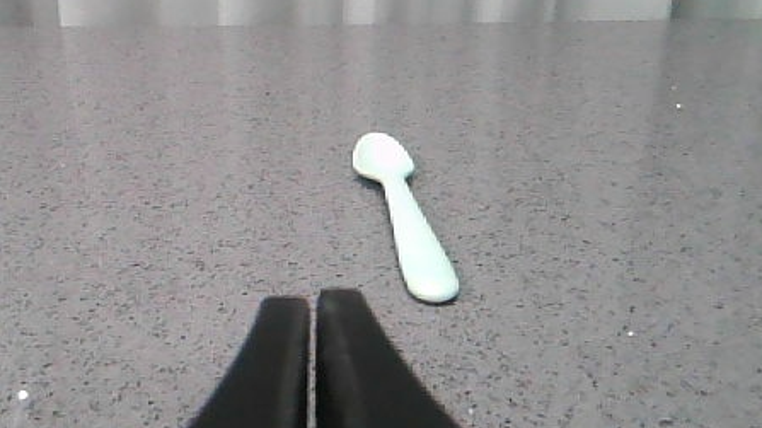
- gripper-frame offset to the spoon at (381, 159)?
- Right 5 cm, down 11 cm, forward 32 cm
